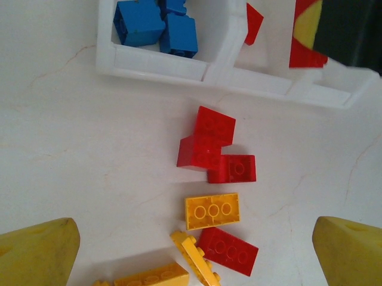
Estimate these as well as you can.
Prompt: Find the left/right offset of the yellow brick at (213, 211) relative to the tips of the gripper. Reply in plain English.
Response: Roughly 2.1 centimetres right for the yellow brick at (213, 211).

Prompt: What depth does the camera see the yellow brick at (213, 211) at? Reply in plain English.
Response: About 24.6 centimetres from the camera.

